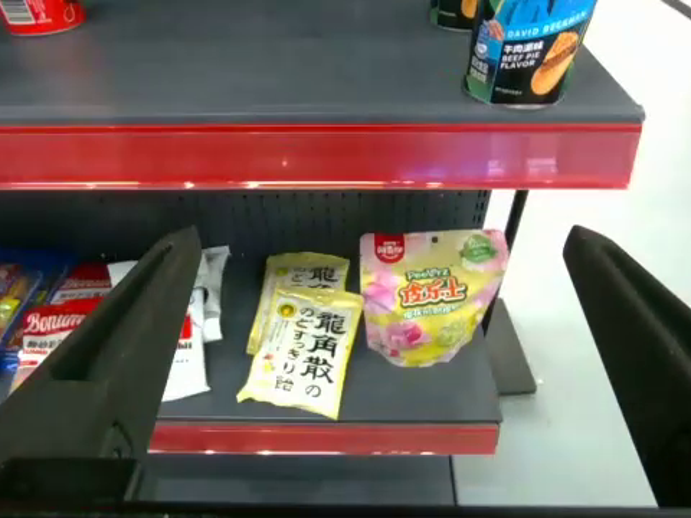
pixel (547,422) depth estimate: 111 centimetres
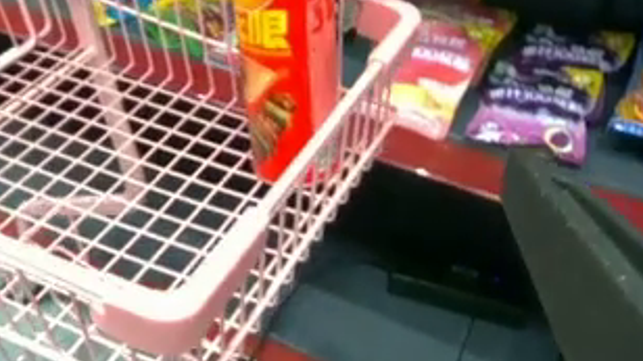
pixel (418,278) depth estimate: 106 centimetres
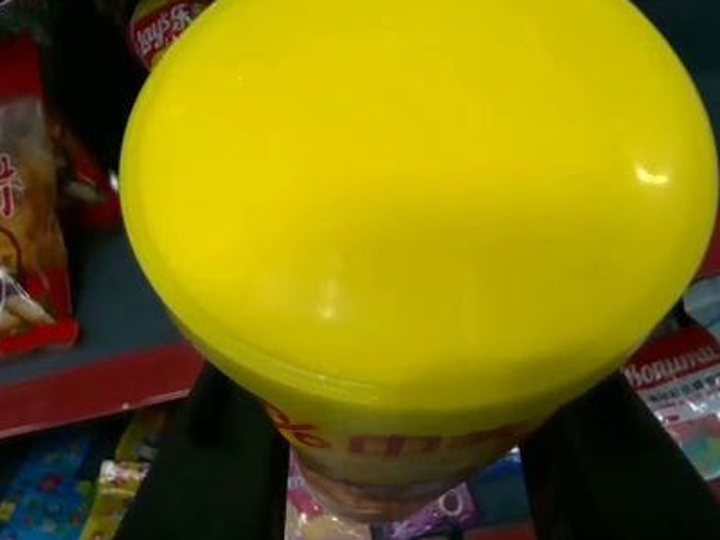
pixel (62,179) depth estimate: 51 centimetres
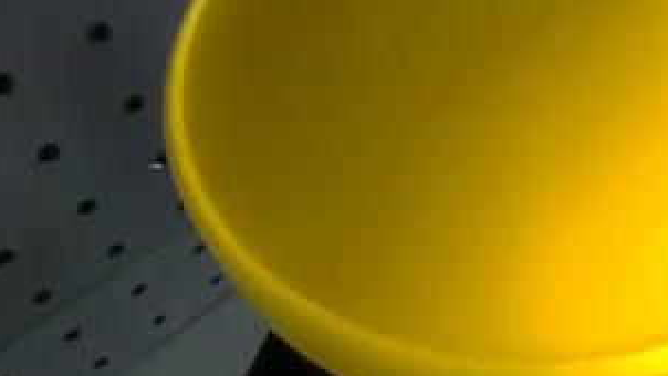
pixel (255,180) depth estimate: 6 centimetres
